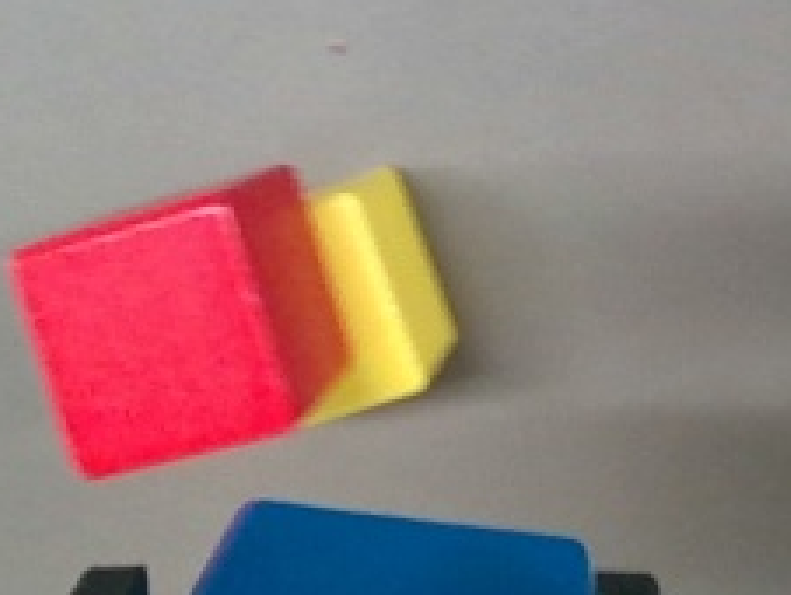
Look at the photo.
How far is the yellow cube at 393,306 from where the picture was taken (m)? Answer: Roughly 0.313 meters
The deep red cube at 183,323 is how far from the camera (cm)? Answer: Roughly 26.6 centimeters
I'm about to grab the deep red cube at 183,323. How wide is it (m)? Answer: Roughly 0.062 meters
